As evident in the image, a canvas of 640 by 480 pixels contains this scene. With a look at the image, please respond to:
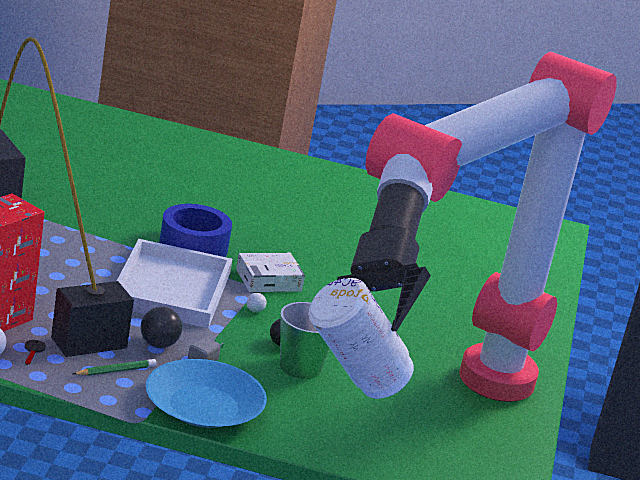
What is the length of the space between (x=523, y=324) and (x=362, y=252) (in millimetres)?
422

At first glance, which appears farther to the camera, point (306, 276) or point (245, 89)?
point (245, 89)

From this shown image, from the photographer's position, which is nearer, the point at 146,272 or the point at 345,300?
the point at 345,300

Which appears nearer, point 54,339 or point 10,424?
point 54,339

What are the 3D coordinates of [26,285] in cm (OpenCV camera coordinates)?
(-39.4, 6.1, 218.1)

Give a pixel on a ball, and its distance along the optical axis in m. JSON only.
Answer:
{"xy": [256, 302], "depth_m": 2.332}

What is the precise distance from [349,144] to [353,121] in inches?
7.88

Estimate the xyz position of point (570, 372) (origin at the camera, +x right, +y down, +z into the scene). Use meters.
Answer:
(0.643, 0.340, 4.178)

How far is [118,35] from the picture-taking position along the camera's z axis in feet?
12.289

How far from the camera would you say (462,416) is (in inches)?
86.45

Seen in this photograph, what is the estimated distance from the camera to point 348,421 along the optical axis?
7.006ft

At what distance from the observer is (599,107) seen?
6.787 feet

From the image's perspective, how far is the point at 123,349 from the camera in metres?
2.196

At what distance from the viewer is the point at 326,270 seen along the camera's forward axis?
2504 millimetres

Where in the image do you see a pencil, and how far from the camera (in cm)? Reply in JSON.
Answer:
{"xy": [117, 367], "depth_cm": 213.9}

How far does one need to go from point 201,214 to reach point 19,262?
1.400 ft

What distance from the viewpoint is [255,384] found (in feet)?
6.999

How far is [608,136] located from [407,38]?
80.8 centimetres

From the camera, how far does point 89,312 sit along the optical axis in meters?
2.136
